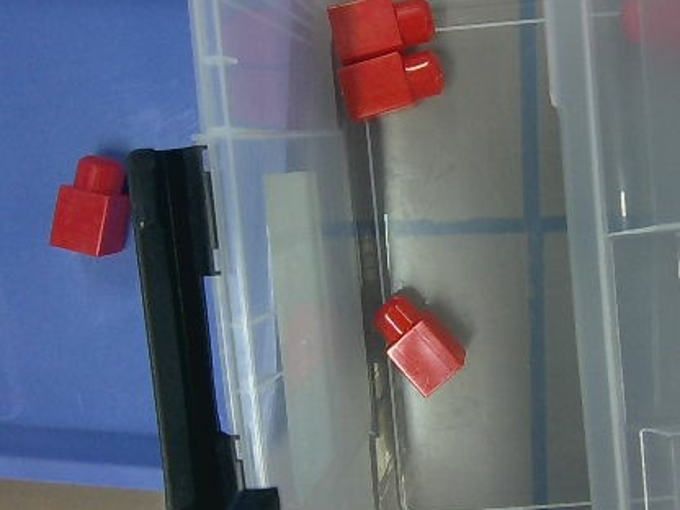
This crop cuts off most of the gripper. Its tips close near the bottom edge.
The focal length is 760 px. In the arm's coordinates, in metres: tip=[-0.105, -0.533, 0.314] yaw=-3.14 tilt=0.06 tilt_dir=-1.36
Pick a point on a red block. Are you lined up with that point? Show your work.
Red block: pixel (90, 221)
Going straight down, the gripper lands at: (480, 295)
Gap right in the picture ≈ -0.228 m
Gap up in the picture ≈ 0.052 m
Picture right, in the arm's axes = (cos(yaw), sin(yaw)) = (cos(-3.14), sin(-3.14)) = (-1.000, -0.002)
Picture up, in the arm's axes = (-sin(yaw), cos(yaw)) = (0.002, -1.000)
Move = gap right * picture right + gap up * picture up = -0.228 * (-1.000, -0.002) + 0.052 * (0.002, -1.000) = (0.228, -0.052) m
Goal = tip + move = (-0.105, -0.533) + (0.228, -0.052) = (0.123, -0.585) m
Distance to move = sqrt(0.228^2 + (-0.052)^2) = 0.234 m
Lined up (within 0.02 m)? 0.234 >= 0.02, so no
